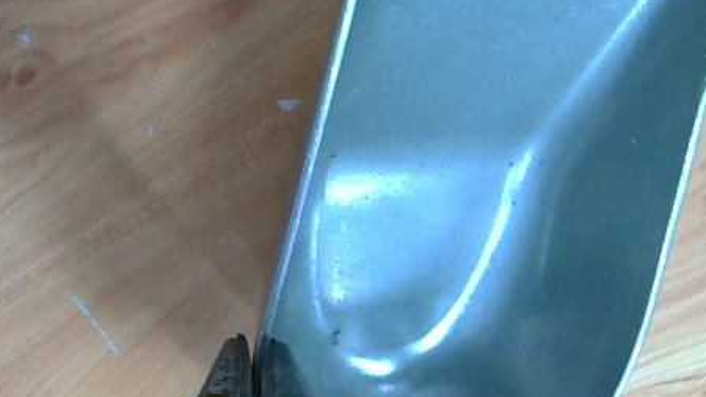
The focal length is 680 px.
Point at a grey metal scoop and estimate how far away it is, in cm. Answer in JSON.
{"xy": [542, 2], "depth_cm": 12.3}
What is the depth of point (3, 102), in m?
0.129
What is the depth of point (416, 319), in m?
0.159
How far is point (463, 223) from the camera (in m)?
0.150
